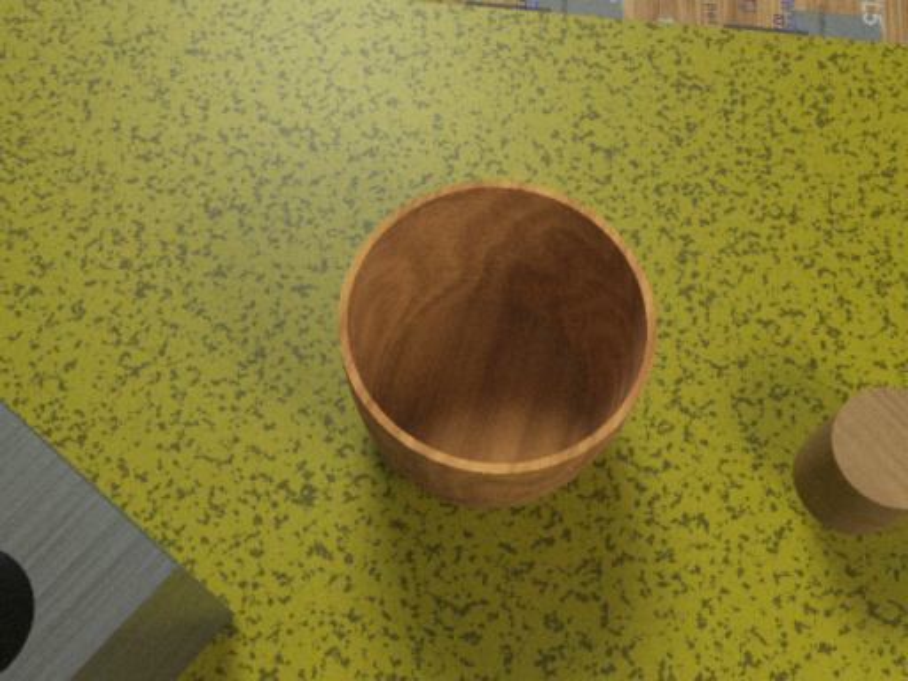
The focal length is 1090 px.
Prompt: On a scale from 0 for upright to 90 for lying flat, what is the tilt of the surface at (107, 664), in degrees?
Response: around 0 deg

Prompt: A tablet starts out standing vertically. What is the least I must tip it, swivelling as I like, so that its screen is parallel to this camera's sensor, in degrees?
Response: around 68 deg

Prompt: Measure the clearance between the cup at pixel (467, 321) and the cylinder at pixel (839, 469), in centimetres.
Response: around 5.0 cm

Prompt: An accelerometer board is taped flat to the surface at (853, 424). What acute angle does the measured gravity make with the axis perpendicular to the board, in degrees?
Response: around 0 deg

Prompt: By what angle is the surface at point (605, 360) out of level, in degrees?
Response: around 82 deg

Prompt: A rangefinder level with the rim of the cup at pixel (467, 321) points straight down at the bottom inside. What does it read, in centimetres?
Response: around 5.4 cm

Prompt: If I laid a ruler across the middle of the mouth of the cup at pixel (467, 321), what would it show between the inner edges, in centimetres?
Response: around 6.8 cm

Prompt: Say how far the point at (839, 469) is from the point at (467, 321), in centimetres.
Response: around 10.5 cm

